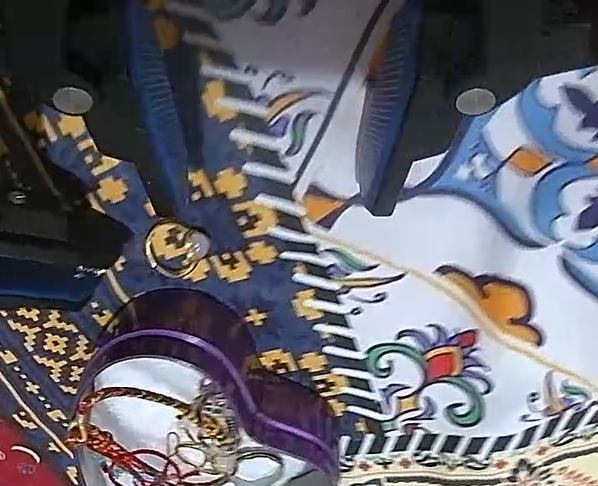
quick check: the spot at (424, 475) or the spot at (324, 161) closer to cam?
The spot at (324, 161).

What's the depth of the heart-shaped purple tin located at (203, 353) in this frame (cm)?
15.2 centimetres.

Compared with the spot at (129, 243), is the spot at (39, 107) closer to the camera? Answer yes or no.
Yes.

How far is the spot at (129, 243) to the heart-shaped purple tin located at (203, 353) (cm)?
4.4 centimetres.

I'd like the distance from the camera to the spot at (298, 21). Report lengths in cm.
11.3 centimetres.

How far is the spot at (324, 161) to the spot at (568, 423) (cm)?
13.0 centimetres.

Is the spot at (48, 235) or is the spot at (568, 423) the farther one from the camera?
The spot at (568, 423).

